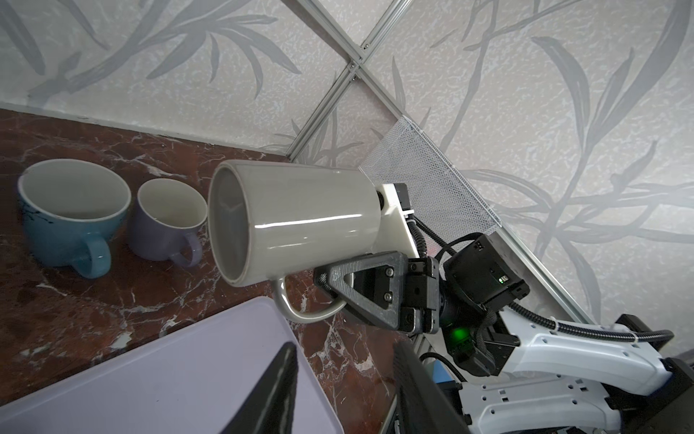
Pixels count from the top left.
Input: If a vertical line through the gripper splits the frame and I delete the piece lacking the purple mug @ (174, 213), is it the right or left piece that gets deleted?
(a) right
(b) left
Output: a
Input: Is the purple mug @ (174, 213) closer to the image's right edge than to its left edge?
(a) yes
(b) no
Output: b
Input: In a depth visualization where nearer surfaces are drawn brighter, which would appear brighter, the handle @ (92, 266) or the purple mug @ (174, 213)?
(a) the handle
(b) the purple mug
Output: a
Input: If the gripper's shell got scuffed by the handle, which side, left or right in the camera's view, would the scuff least likely be on?
(a) left
(b) right
Output: b
